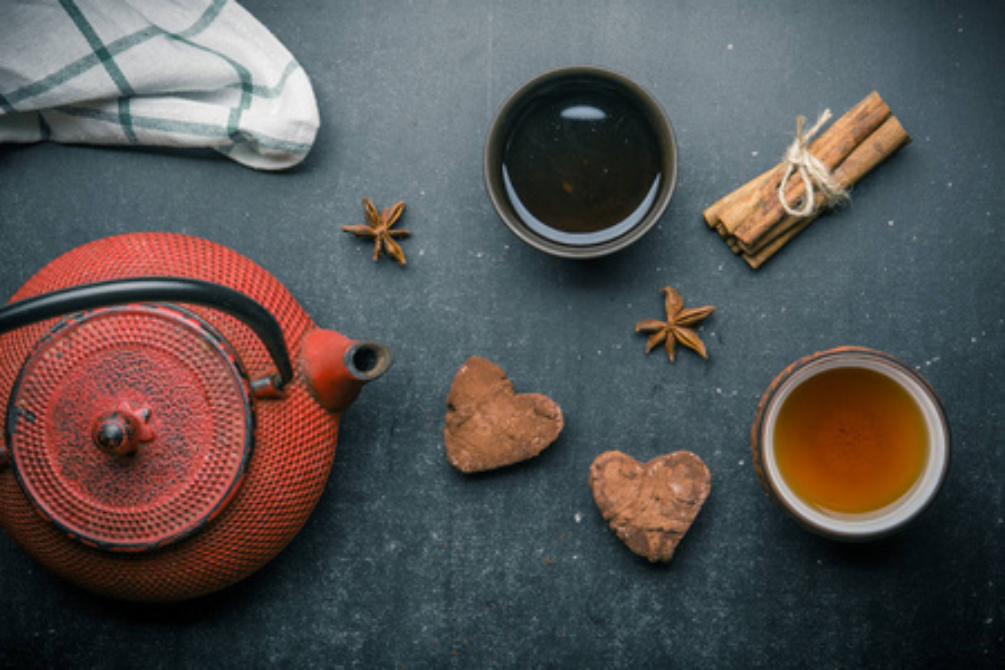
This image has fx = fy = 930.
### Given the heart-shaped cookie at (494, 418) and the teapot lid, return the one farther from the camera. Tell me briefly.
Farther: the heart-shaped cookie

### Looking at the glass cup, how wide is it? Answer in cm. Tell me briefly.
About 7.4 cm across.

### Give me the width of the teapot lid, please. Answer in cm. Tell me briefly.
roughly 8.6 cm

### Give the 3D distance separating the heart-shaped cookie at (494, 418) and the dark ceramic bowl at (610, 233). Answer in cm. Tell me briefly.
It's about 8.9 cm.

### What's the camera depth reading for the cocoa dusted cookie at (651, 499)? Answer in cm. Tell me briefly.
The depth is 37.6 cm.

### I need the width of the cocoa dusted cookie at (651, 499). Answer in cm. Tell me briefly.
Around 4.5 cm, I'd say.

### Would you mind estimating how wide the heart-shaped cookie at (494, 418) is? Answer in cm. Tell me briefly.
I'd estimate 4.7 cm.

